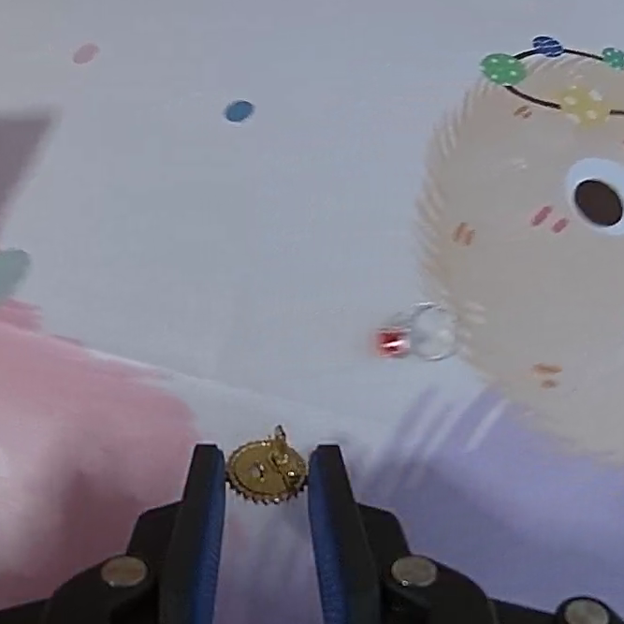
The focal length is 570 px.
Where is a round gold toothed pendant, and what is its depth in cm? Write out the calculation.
Pixel: (266, 475)
Edges: (251, 441), (282, 502)
Size in the image = sqrt((282 - 251)^2 + (502 - 441)^2) = 68 px
Real size: about 1.6 cm
Depth = focal length * real size / size in the image = 570 * 1.6 / 68 = 13.4 cm
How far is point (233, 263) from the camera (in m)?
0.175
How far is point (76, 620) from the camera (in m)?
0.067
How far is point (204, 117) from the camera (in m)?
0.201
